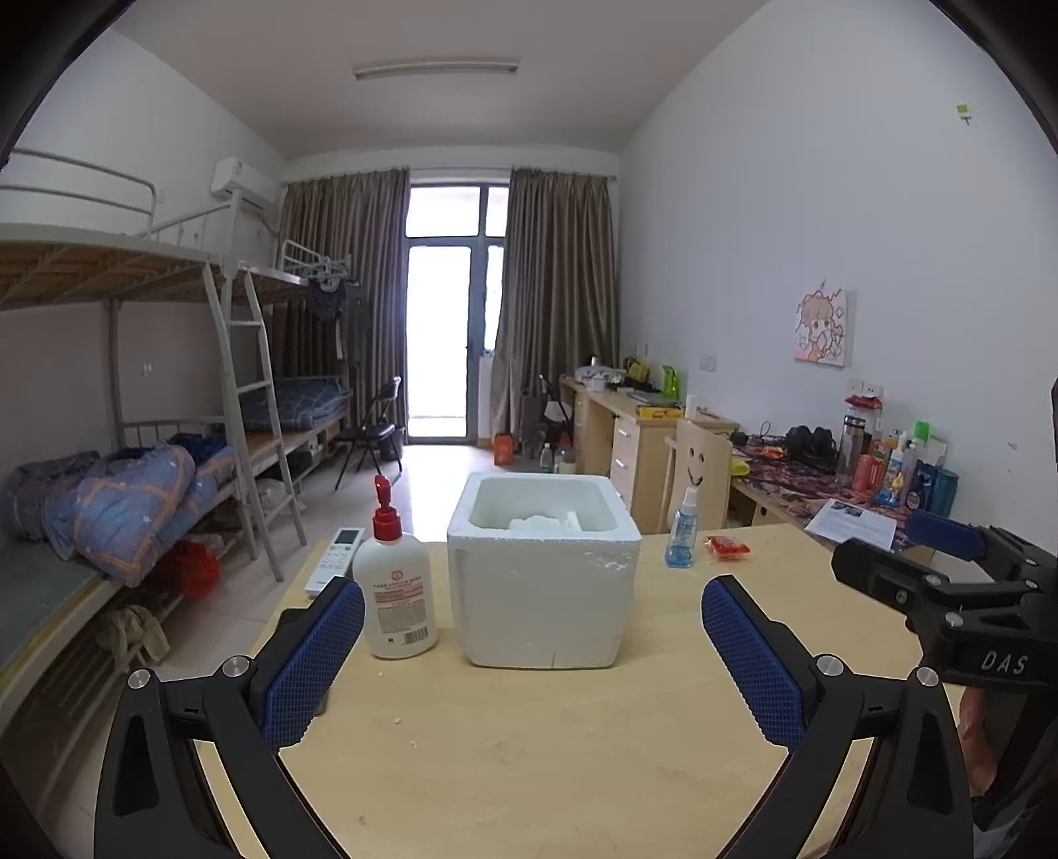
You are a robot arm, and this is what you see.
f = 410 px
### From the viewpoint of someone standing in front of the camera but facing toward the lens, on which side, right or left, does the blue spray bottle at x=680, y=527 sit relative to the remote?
left

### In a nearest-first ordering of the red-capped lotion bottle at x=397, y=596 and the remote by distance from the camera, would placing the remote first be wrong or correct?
wrong

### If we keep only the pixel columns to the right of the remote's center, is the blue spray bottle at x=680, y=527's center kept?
yes

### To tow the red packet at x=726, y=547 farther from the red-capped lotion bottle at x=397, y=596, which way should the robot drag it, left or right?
right

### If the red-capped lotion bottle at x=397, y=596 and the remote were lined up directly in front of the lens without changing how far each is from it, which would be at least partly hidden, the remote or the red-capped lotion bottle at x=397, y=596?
the remote

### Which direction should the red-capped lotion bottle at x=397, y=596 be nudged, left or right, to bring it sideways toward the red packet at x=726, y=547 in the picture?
right

